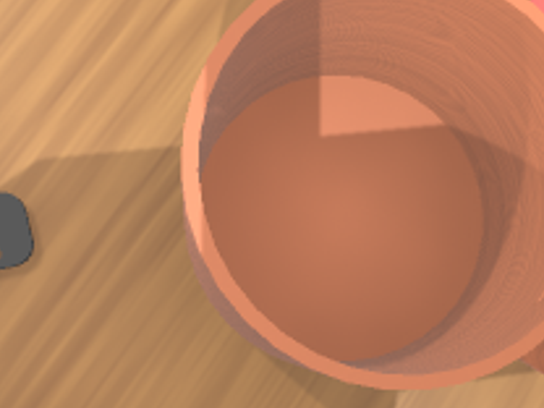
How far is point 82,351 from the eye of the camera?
28.9 centimetres

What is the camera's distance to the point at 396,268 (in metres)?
0.29

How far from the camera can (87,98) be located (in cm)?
29.7

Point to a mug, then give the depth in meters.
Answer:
(404, 181), 0.297 meters

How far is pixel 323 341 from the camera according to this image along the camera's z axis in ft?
0.95
